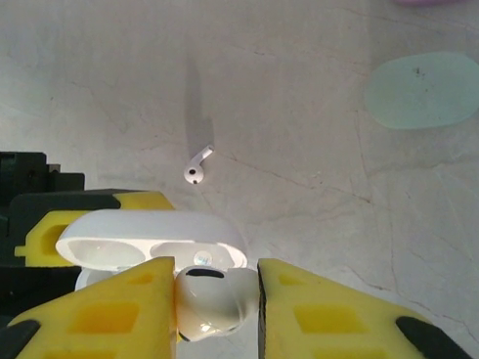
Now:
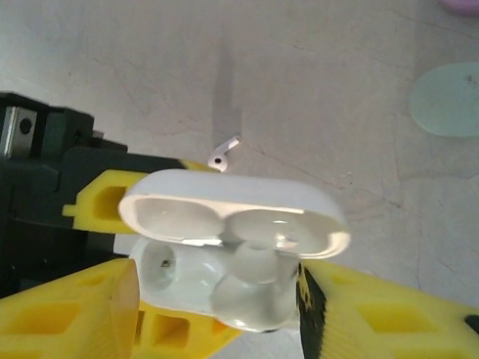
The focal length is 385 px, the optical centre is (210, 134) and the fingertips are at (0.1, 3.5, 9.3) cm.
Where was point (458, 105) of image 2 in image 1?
[410, 98]
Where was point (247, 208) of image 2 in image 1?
[159, 242]
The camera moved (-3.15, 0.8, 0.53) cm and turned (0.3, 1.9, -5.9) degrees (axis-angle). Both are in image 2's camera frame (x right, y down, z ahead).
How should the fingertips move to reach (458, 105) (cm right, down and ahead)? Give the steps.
Match in image 1: (410, 98)
Lens distortion: small
Corrected for the turn = (410, 98) rotated by (-0.3, -1.9, 5.9) degrees = (396, 120)
Shift in x = 396 - 458 = -62 px
Pixels from centre = 396 - 210 = 186 px
Depth = (focal length * move right - pixels from centre * move ahead) / shift = (385 * (-3.15) - 186 * 0.53) / (-62) = (-1212.75 - 98.58) / (-62) = -1311.33 / (-62) = 21.2 cm
Right of the camera ~ 13.9 cm
Down from the camera ~ -1.6 cm
From the fingertips = (right, down, depth) - fingertips = (13.9, -1.6, 21.2) - (0.1, 3.5, 9.3) = (13.8, -5.1, 11.9) cm
Is that point where the fingertips would close? no
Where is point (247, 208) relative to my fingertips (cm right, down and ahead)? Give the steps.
Match in image 1: (159, 242)
Lens distortion: small
Corrected for the turn = (159, 242) rotated by (-0.3, -1.9, 5.9) degrees = (135, 238)
Shift in x = 135 - 247 = -112 px
Pixels from centre = 135 - 210 = -75 px
Depth = (focal length * move right - pixels from centre * move ahead) / shift = (385 * (-3.15) - (-75) * 0.53) / (-112) = (-1212.75 - (-39.75)) / (-112) = -1173 / (-112) = 10.5 cm
Right of the camera = (x - centre x) * depth / focal length = (247 - 210) * 10.5 / 385 = 1.0 cm
Down from the camera = (y - centre y) * depth / focal length = (208 - 134) * 10.5 / 385 = 2.0 cm
From the fingertips = (right, down, depth) - fingertips = (1.0, 2.0, 10.5) - (0.1, 3.5, 9.3) = (0.9, -1.5, 1.2) cm
Is that point where the fingertips would close? no
